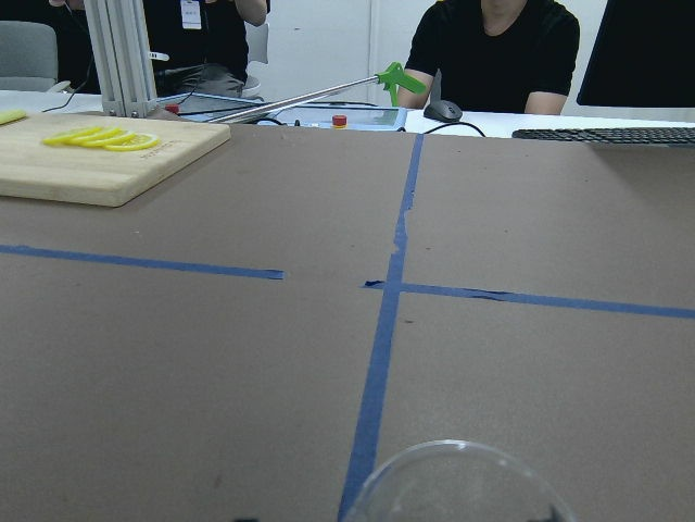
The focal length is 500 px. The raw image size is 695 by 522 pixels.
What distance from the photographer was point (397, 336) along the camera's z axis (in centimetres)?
27.2

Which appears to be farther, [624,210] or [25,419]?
[624,210]

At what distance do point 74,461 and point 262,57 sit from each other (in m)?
1.85

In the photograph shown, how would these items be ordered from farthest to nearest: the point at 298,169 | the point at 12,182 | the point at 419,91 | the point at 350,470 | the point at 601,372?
the point at 419,91 → the point at 298,169 → the point at 12,182 → the point at 601,372 → the point at 350,470

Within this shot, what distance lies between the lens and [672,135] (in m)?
1.03

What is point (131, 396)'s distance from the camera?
0.23 metres

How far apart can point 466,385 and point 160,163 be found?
0.37m

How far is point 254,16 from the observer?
1.64 metres

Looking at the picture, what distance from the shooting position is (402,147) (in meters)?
0.61

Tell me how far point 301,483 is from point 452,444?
6.4 centimetres

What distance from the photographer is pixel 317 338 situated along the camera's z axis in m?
0.27

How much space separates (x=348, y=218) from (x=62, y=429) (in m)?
0.26

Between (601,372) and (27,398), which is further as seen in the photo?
(601,372)

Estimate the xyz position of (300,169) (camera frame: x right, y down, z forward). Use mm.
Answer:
(-51, -95, 526)

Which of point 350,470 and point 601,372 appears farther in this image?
point 601,372

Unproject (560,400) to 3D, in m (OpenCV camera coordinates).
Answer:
(0.097, 0.065, 0.231)

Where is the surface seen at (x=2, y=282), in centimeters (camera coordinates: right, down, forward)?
(-21.7, 1.4, 31.4)

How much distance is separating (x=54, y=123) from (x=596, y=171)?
63.3 centimetres

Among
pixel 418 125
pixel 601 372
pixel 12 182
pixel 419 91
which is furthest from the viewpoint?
pixel 419 91

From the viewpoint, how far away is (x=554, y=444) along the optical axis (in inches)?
8.19

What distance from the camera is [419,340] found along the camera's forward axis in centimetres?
26.8

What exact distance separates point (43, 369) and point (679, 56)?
2.538ft

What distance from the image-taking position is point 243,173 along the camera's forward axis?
0.51m
